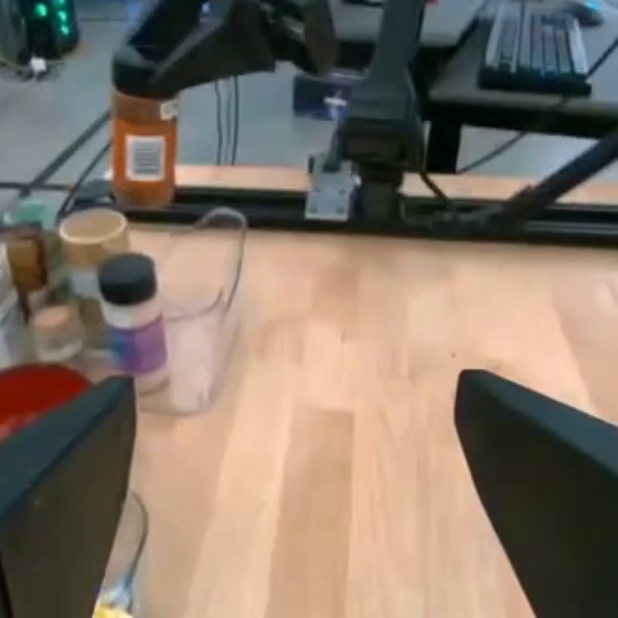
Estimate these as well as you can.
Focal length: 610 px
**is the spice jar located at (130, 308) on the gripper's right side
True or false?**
False

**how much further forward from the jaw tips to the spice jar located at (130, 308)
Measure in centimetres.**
33.4 centimeters

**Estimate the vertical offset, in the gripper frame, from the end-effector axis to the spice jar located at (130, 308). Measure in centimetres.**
11.9 centimeters down

